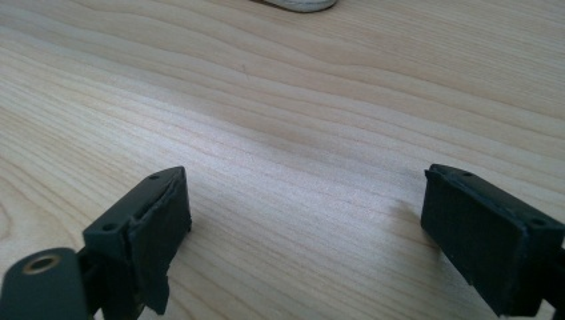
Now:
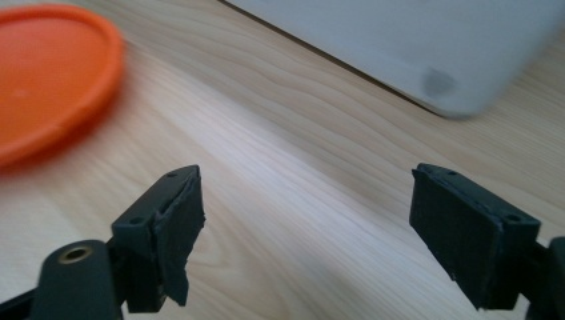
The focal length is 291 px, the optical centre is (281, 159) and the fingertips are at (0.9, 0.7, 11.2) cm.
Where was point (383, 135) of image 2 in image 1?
[229, 43]
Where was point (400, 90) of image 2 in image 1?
out of view
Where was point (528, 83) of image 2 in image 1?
out of view
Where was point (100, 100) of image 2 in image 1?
out of view
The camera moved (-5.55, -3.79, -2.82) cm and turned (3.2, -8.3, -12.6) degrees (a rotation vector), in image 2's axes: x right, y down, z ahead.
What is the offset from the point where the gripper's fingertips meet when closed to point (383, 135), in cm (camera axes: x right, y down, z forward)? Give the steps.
Same point in image 1: (229, 43)
Lens distortion: small
With the camera's turn undone = (229, 43) rotated by (-3.2, 8.3, 12.6) degrees = (296, 59)
Shift in x = 296 - 383 = -87 px
Pixels from centre = 296 - 281 = 15 px
Depth = (focal length × move right - pixels from centre × move ahead) / shift = (291 × (-5.55) - 15 × (-2.82)) / (-87) = (-1615.05 - (-42.3)) / (-87) = -1572.75 / (-87) = 18.1 cm
Right of the camera = (x - centre x) × depth / focal length = (383 - 281) × 18.1 / 291 = 6.3 cm
Down from the camera = (y - centre y) × depth / focal length = (135 - 159) × 18.1 / 291 = -1.5 cm
From the fingertips = (right, down, depth) - fingertips = (6.3, -1.5, 18.1) - (0.9, 0.7, 11.2) = (5.4, -2.2, 6.9) cm
Between the fingers? no
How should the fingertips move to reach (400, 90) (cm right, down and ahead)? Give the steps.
Same point in image 1: out of view, so can't triangulate
Depth ≈ 19.0 cm
Right of the camera = (x - centre x) × depth / focal length = (400 - 281) × 19.0 / 291 = 7.8 cm
Down from the camera = (y - centre y) × depth / focal length = (90 - 159) × 19.0 / 291 = -4.5 cm
From the fingertips = (right, down, depth) - fingertips = (7.8, -4.5, 19.0) - (0.9, 0.7, 11.2) = (6.9, -5.2, 7.8) cm
Between the fingers? no
